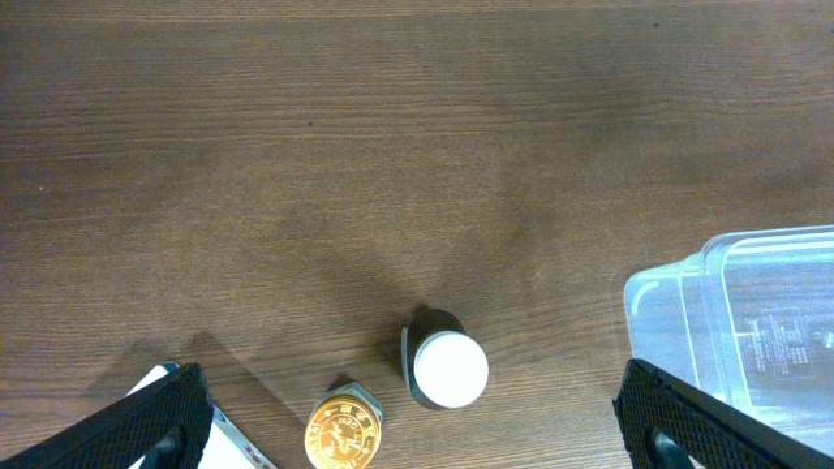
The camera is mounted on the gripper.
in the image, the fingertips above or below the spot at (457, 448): Above.
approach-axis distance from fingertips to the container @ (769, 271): 7.8 in.
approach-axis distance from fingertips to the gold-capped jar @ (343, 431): 3.2 in.
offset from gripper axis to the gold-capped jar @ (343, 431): 1.5 in left / 4.6 in down.
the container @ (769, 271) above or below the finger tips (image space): Above.
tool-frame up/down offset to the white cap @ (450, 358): 2.0 in down.
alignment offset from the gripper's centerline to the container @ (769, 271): 10.3 in right / 3.5 in down.
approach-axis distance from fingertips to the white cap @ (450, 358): 2.5 in.
